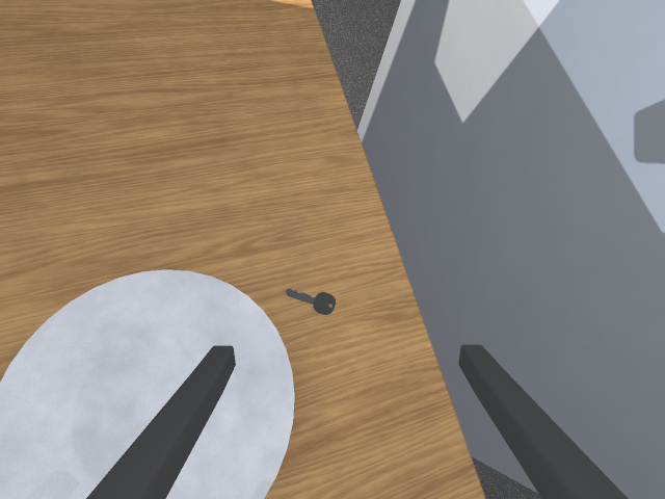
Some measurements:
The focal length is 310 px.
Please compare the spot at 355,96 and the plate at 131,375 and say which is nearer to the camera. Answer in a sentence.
For the spot at 355,96 versus the plate at 131,375, closer to the camera is the plate at 131,375.
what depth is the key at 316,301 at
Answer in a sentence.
Seen from the camera, the key at 316,301 lies at a depth of 28.0cm.
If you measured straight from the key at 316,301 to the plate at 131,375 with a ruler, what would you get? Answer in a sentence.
distance from the key at 316,301 to the plate at 131,375 is roughly 15.5cm
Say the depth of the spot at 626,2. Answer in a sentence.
Seen from the camera, the spot at 626,2 lies at a depth of 32.0cm.
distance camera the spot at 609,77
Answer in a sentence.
The estimated depth of the spot at 609,77 from the camera is 34.7cm.
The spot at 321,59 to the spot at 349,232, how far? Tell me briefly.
Straight-line distance, the spot at 321,59 to the spot at 349,232: 22.3cm.
